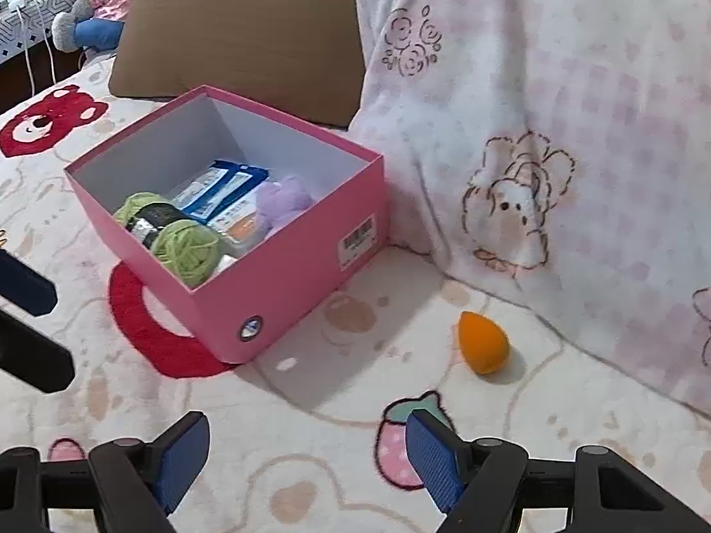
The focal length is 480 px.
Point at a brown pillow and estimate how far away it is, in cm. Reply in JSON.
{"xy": [244, 6], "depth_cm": 57.4}
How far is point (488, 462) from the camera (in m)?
0.090
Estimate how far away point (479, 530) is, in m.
0.064
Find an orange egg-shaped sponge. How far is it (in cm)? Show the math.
Pixel: (483, 341)
Edges: (470, 310), (495, 373)
Size in pixels = √((495 - 470)² + (373 - 310)²) = 68 px
Actual size ≈ 5.4 cm
Distance = focal length · actual size / size in pixels = 480 · 5.4 / 68 = 38.1 cm
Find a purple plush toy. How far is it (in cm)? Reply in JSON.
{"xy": [284, 201], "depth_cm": 45.1}
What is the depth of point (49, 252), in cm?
53.9
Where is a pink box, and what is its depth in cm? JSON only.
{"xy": [308, 278], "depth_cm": 41.1}
